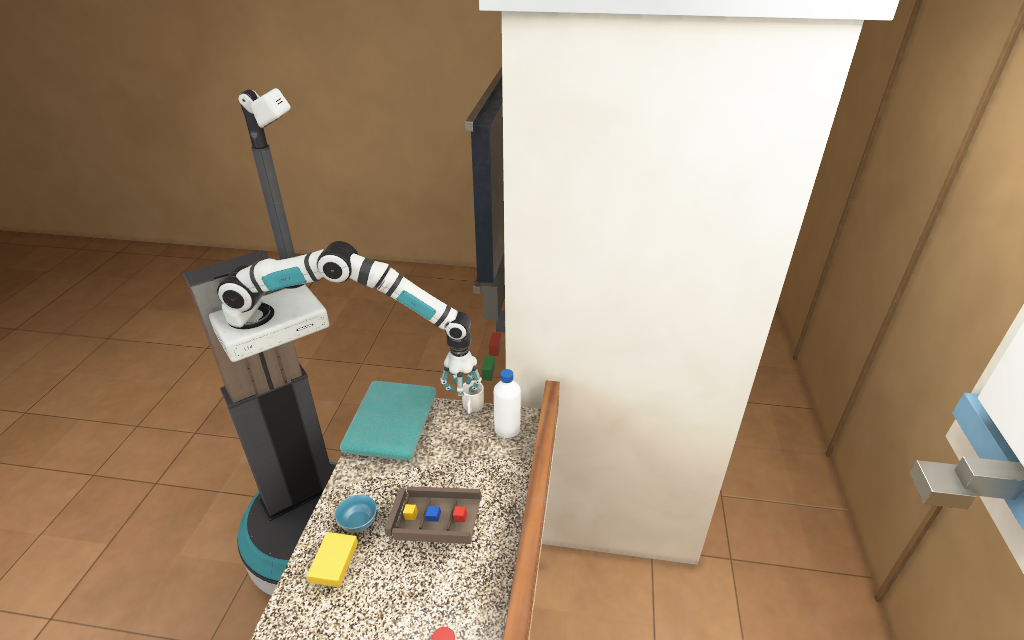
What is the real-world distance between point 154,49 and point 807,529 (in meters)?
4.898

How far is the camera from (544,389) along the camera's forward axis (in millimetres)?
2098

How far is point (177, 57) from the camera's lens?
414.6cm

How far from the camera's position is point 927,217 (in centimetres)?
245.5

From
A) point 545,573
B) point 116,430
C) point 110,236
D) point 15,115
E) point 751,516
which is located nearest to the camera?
point 545,573

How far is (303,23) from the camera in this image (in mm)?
3889

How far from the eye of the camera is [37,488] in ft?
10.008

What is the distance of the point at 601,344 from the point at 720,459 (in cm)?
69.4

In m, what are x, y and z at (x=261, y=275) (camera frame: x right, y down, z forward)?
(-0.750, -0.133, 1.828)

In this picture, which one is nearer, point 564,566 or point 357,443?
point 357,443

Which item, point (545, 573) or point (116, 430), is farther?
point (116, 430)

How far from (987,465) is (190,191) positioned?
5.095 m

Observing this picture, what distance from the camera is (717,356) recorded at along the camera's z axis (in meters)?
2.027

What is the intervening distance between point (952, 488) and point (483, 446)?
1305mm

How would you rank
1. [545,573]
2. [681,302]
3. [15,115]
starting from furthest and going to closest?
[15,115] > [545,573] > [681,302]

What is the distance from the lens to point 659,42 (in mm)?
1503

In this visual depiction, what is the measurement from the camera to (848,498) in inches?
115.73

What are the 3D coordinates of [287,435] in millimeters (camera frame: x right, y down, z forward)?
(-895, 460, 2435)

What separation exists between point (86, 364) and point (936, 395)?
4.525 metres

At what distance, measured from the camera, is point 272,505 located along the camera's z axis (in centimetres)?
256.6

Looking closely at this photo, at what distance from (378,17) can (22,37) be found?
2.599 m

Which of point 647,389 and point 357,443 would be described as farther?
point 647,389

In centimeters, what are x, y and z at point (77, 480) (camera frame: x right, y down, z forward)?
(-219.9, 81.2, 309.0)
